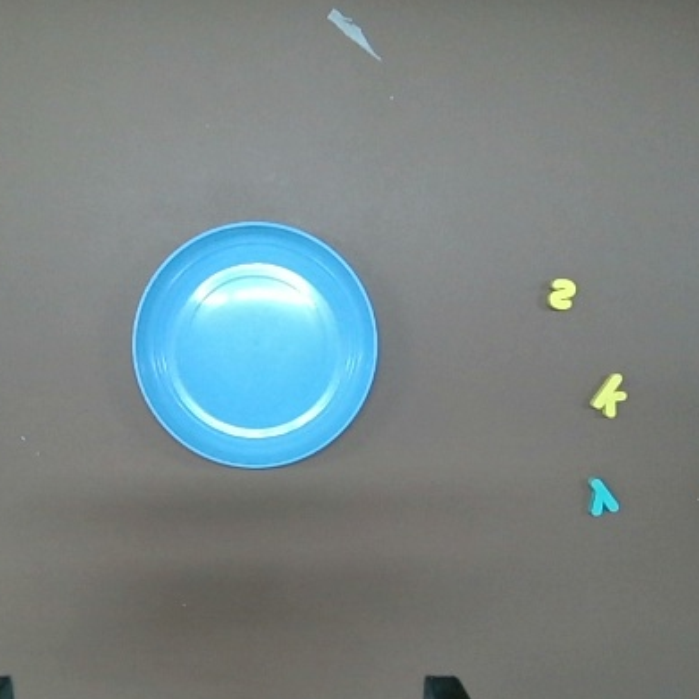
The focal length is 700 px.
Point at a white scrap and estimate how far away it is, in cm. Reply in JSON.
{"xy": [356, 36], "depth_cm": 54.6}
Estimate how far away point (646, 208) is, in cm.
56.1
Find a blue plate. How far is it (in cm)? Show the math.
Pixel: (252, 333)
Opposite edges: (254, 222), (254, 467)
Apparent size = 467 − 222 = 245 px
Actual size ≈ 19.7 cm
Distance = focal length × actual size ÷ apparent size = 700 × 19.7 ÷ 245 = 56.3 cm
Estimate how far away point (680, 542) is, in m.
0.600
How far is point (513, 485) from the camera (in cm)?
59.5
